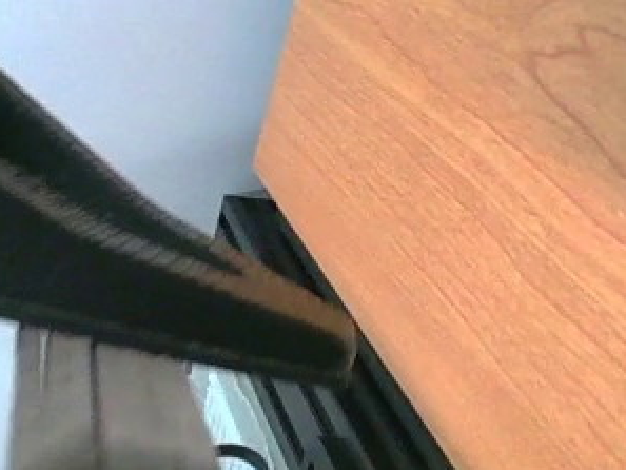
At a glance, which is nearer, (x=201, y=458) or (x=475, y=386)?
(x=201, y=458)

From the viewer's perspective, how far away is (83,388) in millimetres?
71

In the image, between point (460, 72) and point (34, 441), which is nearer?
point (34, 441)

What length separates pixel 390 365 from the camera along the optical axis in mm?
305

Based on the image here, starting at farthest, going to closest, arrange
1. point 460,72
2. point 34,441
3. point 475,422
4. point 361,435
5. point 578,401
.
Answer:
point 361,435 → point 460,72 → point 475,422 → point 578,401 → point 34,441

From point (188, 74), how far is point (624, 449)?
1.114ft

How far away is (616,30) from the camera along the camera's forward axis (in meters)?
0.22

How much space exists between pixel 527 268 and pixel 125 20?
290mm

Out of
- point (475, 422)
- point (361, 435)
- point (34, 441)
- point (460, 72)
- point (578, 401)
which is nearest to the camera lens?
point (34, 441)

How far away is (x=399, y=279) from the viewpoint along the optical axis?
30.7 centimetres

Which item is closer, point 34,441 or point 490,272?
point 34,441

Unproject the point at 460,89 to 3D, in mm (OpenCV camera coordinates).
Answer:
(47, -46, 283)

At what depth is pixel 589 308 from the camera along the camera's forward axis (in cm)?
21.9

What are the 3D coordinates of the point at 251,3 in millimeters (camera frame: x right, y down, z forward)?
(-34, -125, 468)

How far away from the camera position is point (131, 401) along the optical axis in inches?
2.81

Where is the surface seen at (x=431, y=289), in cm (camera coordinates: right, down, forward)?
(4.0, 1.9, 28.7)

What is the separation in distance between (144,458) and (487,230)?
0.690ft

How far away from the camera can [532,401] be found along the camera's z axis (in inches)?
9.25

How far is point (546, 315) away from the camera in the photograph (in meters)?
0.23

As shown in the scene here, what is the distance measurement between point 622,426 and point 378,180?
0.15 m

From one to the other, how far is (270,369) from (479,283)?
7.22 inches

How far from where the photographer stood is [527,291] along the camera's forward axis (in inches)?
9.54
